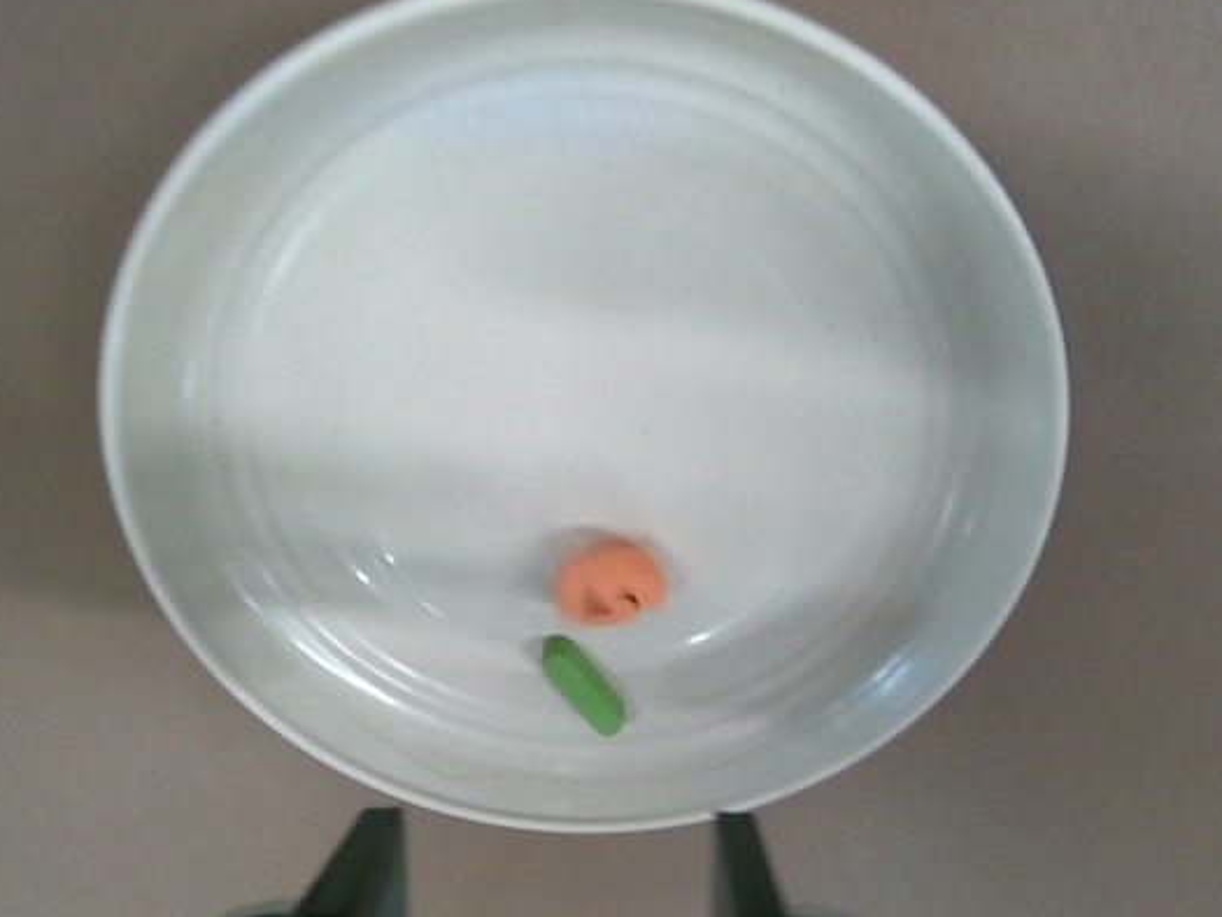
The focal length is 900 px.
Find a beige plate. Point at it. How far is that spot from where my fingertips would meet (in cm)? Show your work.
Where the fingertips would meet: at (563, 859), depth ≈ 16.4 cm
Beige plate: at (569, 273), depth ≈ 18.3 cm
Ahead = object depth - fingertip depth = 18.3 - 16.4 = 1.9 cm
Right of the fingertips ≈ 0.0 cm
Down from the fingertips ≈ -11.2 cm
Distance = √(ahead² + right² + down²) = √(1.9² + 0.0² + (-11.2)²) = 11.4 cm
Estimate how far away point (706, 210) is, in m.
0.175
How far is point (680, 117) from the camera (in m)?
0.163
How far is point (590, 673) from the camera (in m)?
0.235
